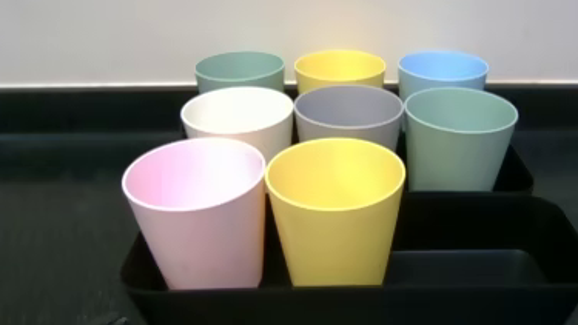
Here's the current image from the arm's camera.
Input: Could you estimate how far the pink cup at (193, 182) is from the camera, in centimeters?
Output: From the lens, the pink cup at (193, 182) is about 29.9 cm away.
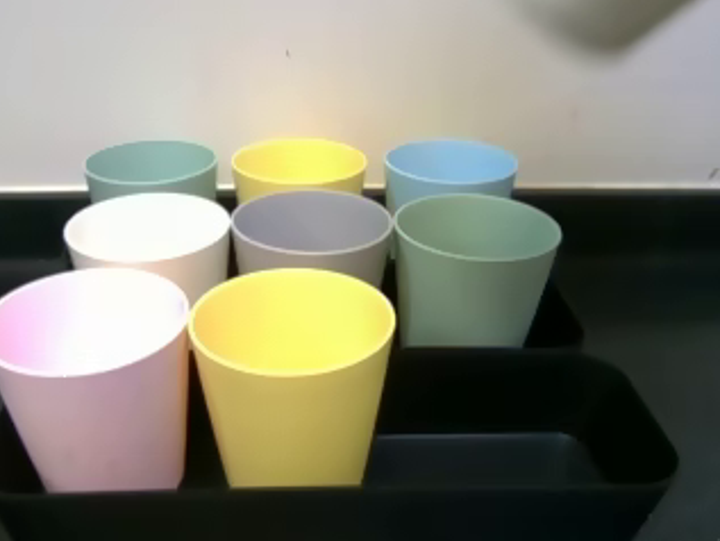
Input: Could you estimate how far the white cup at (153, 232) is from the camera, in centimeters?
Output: From the lens, the white cup at (153, 232) is about 35.3 cm away.
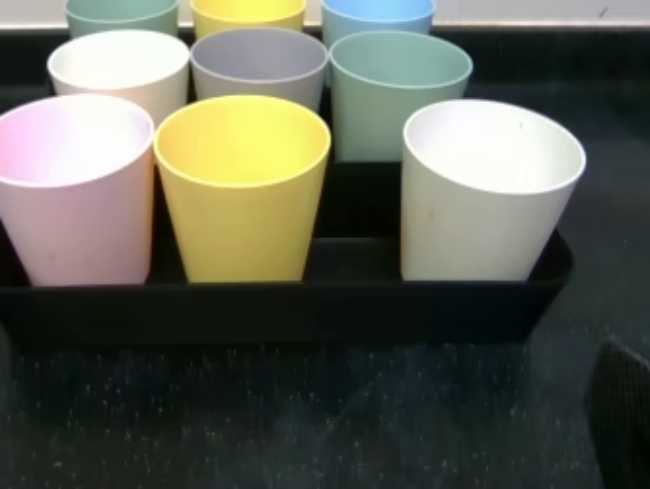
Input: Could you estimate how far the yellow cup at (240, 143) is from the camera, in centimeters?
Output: From the lens, the yellow cup at (240, 143) is about 30.5 cm away.
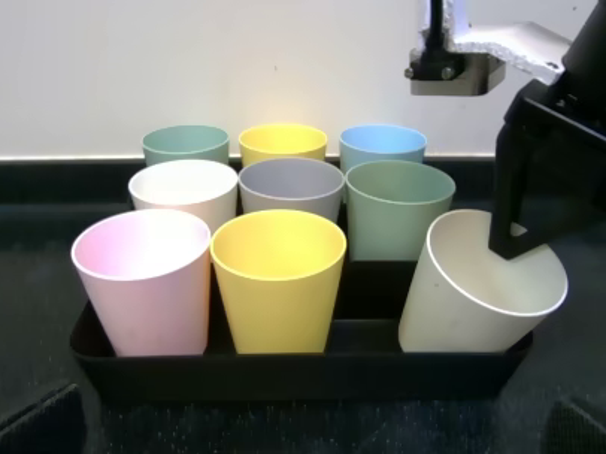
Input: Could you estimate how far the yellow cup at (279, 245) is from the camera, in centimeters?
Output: From the lens, the yellow cup at (279, 245) is about 30.5 cm away.
